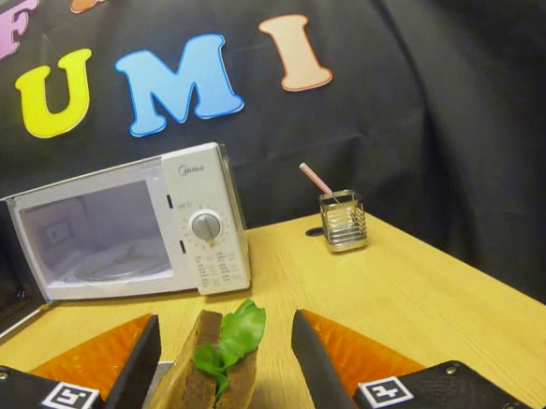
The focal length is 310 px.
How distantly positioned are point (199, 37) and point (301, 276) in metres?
0.806

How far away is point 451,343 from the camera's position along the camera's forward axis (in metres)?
0.230

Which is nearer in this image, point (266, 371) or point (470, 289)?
point (266, 371)

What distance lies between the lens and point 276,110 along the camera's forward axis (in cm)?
82.5

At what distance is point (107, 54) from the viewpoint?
0.751m

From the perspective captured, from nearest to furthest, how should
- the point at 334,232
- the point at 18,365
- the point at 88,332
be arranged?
1. the point at 18,365
2. the point at 88,332
3. the point at 334,232

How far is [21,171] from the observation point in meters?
0.771

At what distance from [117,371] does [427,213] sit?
86.9 cm

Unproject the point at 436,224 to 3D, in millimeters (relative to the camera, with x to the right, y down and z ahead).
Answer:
(473, 66, 791)

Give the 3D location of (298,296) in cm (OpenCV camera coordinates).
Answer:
(3.8, 14.6, 41.1)

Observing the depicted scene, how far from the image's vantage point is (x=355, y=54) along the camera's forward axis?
0.779 m

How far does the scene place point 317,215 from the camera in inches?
33.53

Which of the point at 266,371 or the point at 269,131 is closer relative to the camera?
the point at 266,371

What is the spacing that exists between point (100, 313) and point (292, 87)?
791 mm

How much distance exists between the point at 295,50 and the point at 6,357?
1055mm

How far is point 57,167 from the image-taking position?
790 millimetres

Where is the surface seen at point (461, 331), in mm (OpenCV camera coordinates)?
(198, 146, 243)

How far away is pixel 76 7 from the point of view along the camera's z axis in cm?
70.4

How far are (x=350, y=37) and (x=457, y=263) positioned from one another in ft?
2.498

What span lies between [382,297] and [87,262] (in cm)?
56.1

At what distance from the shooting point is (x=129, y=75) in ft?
2.527

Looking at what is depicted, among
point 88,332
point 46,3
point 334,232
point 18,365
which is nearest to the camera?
point 18,365

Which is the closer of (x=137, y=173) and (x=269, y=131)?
(x=137, y=173)
